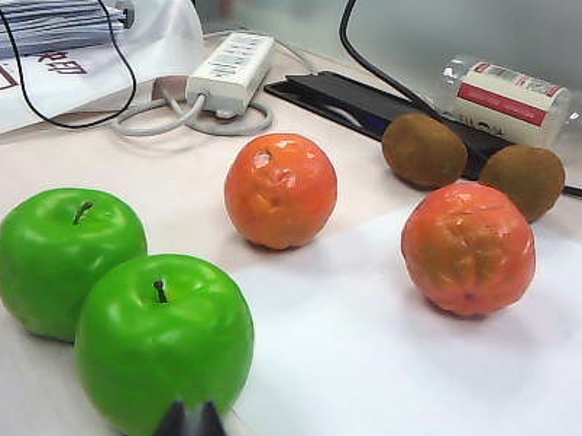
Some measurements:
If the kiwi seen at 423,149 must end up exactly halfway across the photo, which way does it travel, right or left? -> left
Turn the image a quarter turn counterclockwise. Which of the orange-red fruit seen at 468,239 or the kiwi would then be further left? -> the kiwi
